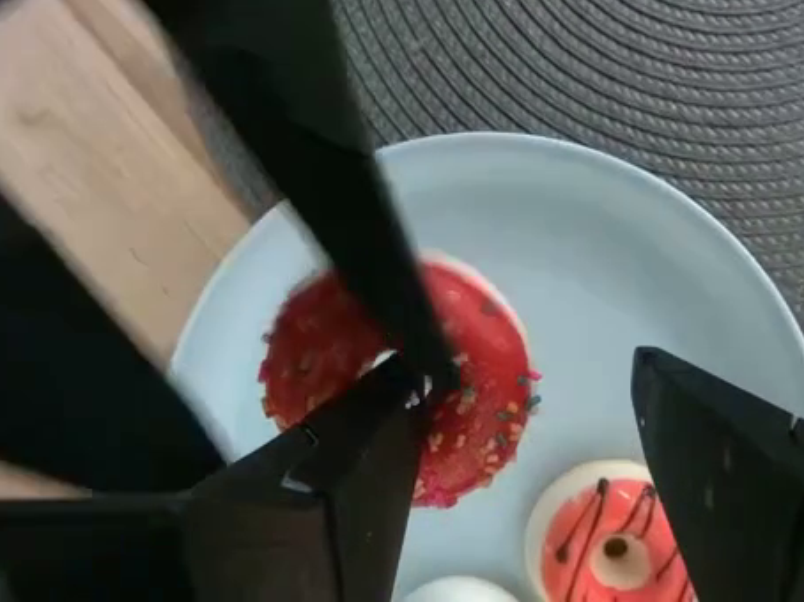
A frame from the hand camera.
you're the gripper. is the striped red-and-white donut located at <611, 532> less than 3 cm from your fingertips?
no
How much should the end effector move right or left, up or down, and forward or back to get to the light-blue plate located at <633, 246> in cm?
right by 3.2 cm, up by 0.7 cm and forward by 6.5 cm
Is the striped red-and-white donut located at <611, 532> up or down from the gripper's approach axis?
down
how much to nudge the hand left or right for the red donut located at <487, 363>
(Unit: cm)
left by 1.0 cm
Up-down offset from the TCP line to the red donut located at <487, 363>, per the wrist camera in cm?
up by 0.7 cm
